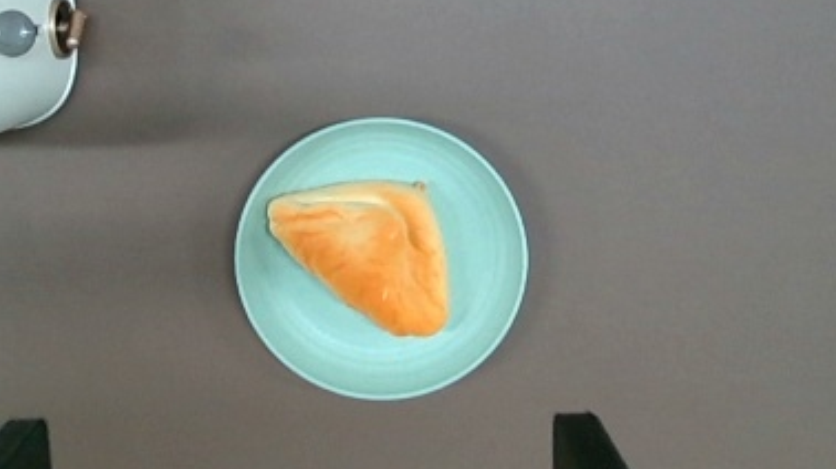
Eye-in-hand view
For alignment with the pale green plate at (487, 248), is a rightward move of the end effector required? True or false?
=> True
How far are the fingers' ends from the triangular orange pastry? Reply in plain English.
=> The gap is 403 millimeters.
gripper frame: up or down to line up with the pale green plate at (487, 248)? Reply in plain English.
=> In the gripper's frame, pointing straight at the pale green plate at (487, 248) requires the gripper to move down.
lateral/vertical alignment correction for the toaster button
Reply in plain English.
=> 178 millimeters to the left and 58 millimeters up to line up with the toaster button.
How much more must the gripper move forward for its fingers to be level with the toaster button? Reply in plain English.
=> Approximately 299 millimeters.
